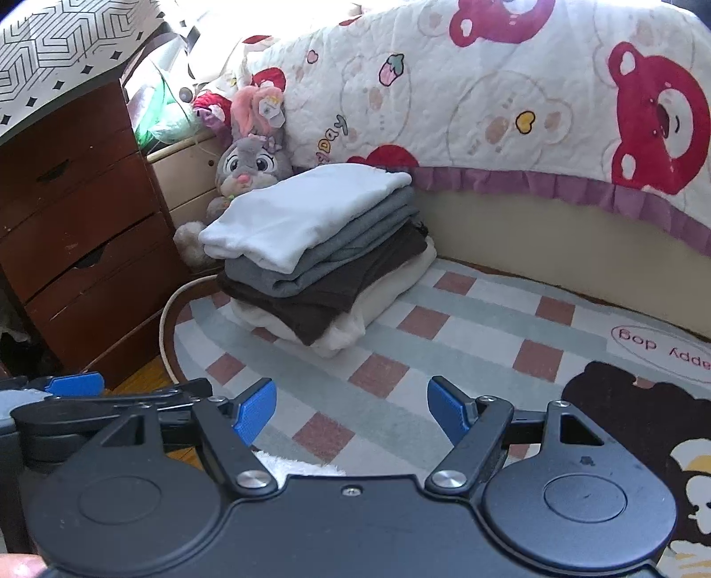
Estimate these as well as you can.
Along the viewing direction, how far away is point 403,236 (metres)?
About 0.584 metres
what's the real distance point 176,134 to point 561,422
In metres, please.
About 0.969 metres
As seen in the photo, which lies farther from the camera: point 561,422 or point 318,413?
Point 318,413
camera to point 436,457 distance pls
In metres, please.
About 0.367 metres
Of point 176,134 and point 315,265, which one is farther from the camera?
Point 176,134
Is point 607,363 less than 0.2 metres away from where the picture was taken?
No
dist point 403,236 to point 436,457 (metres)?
About 0.379 metres
